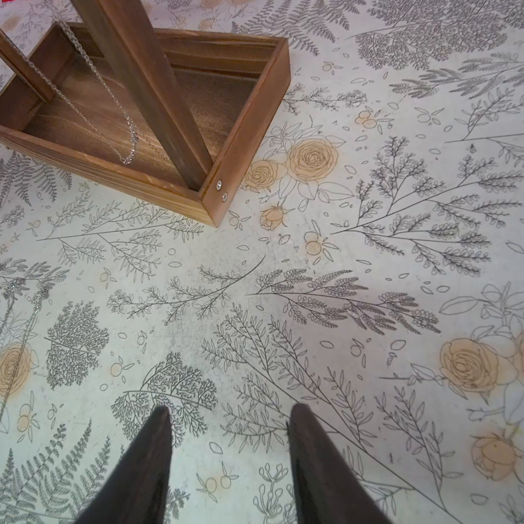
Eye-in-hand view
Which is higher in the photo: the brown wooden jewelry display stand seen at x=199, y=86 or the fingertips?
the brown wooden jewelry display stand seen at x=199, y=86
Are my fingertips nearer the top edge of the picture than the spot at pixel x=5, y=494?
yes
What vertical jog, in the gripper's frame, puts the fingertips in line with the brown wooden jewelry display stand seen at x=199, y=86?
up: 0.099 m
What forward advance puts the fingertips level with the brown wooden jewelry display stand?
approximately 0.277 m
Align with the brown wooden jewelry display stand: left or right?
left
